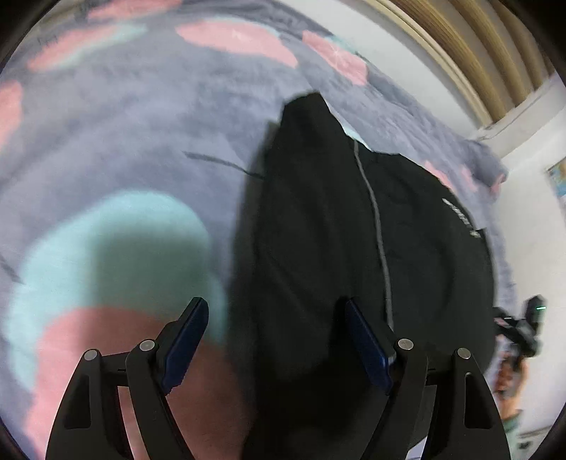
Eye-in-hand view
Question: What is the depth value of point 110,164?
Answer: 125 millimeters

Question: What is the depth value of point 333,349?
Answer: 102 millimeters

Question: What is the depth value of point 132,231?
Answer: 119 millimeters

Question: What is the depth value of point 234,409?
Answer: 107 millimeters

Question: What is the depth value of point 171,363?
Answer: 64 millimeters

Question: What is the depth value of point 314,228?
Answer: 125 millimeters

